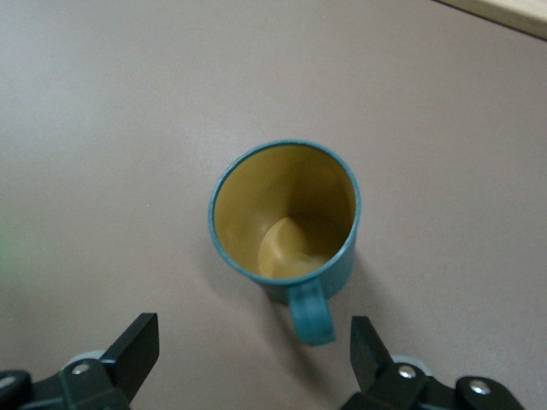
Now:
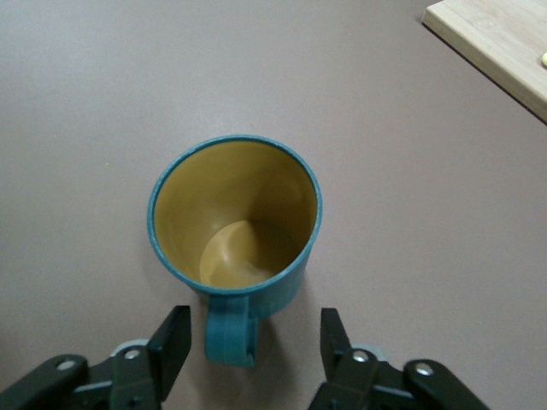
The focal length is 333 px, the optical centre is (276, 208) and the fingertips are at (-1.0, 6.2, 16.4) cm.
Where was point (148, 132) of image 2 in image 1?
[173, 167]
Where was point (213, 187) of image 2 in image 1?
[254, 195]
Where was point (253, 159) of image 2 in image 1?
[282, 161]
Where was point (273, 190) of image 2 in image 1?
[306, 183]
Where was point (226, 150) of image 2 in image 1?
[258, 160]
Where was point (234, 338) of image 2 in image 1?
[318, 317]
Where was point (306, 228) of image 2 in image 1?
[347, 208]
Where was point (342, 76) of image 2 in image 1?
[330, 59]
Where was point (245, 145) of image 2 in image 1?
[273, 151]
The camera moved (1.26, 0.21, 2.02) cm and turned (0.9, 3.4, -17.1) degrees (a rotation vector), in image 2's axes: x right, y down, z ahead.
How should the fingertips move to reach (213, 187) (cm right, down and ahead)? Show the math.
Match in image 1: (254, 195)
Lens distortion: small
With the camera's turn undone = (254, 195) rotated by (-0.9, -3.4, 17.1) degrees = (238, 191)
Shift in x = 238 - 213 = 25 px
Pixels from centre = 238 - 276 = -38 px
Depth = (focal length * move right - pixels from centre * move ahead) / shift = (333 * 1.26 - (-38) * 2.02) / 25 = (419.58 - (-76.76)) / 25 = 496.34 / 25 = 19.9 cm
Right of the camera = (x - centre x) * depth / focal length = (213 - 276) * 19.9 / 333 = -3.8 cm
Down from the camera = (y - centre y) * depth / focal length = (187 - 208) * 19.9 / 333 = -1.3 cm
Offset = (right, down, depth) - fingertips = (-3.8, -1.3, 19.9) - (-1.0, 6.2, 16.4) = (-2.8, -7.5, 3.5) cm
Is that point where the fingertips would close? no
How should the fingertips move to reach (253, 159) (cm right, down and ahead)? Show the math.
Match in image 1: (282, 161)
Lens distortion: small
With the camera's turn undone = (282, 161) rotated by (-0.9, -3.4, 17.1) degrees = (275, 167)
Shift in x = 275 - 253 = 22 px
Pixels from centre = 275 - 276 = -1 px
Depth = (focal length * move right - pixels from centre * move ahead) / shift = (333 * 1.26 - (-1) * 2.02) / 22 = (419.58 - (-2.02)) / 22 = 421.6 / 22 = 19.2 cm
Right of the camera = (x - centre x) * depth / focal length = (253 - 276) * 19.2 / 333 = -1.3 cm
Down from the camera = (y - centre y) * depth / focal length = (159 - 208) * 19.2 / 333 = -2.8 cm
Offset = (right, down, depth) - fingertips = (-1.3, -2.8, 19.2) - (-1.0, 6.2, 16.4) = (-0.3, -9.0, 2.8) cm
Is that point where the fingertips would close? no
